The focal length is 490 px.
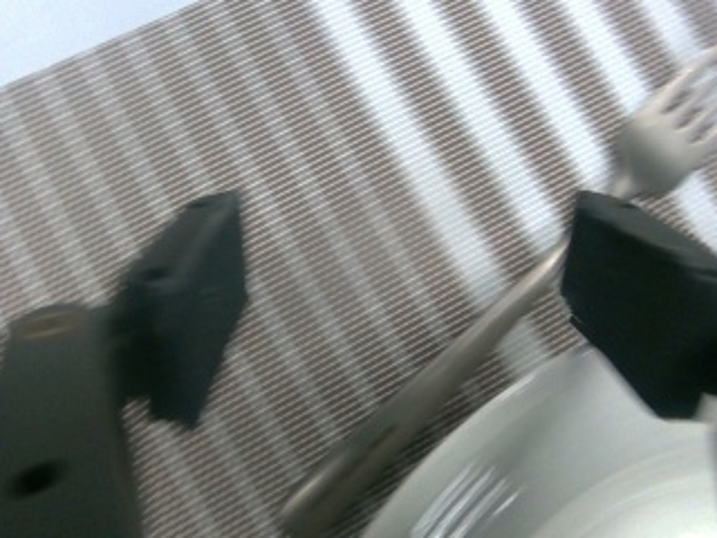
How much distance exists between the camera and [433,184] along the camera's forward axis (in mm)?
133

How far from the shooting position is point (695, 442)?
11.9cm

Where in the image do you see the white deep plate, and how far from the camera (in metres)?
(583, 471), 0.124 metres

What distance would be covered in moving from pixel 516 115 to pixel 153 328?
11.1 centimetres

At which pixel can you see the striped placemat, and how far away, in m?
(348, 158), 0.132 m

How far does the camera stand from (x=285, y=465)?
0.12 m

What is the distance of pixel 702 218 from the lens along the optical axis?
13.7 cm

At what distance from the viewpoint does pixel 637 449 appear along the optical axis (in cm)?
12.4

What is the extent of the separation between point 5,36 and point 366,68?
0.10 m

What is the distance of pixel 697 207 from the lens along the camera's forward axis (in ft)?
0.45

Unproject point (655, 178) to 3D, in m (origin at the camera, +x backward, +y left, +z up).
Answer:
(-0.136, -0.086, 0.026)

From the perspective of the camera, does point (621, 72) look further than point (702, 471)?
Yes

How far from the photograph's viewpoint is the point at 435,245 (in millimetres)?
131

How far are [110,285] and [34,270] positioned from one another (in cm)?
1.9

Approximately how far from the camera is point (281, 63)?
0.13 meters

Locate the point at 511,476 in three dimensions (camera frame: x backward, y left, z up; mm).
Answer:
(-122, -39, -53)

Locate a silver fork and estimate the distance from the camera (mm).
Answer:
(673, 140), 138 mm
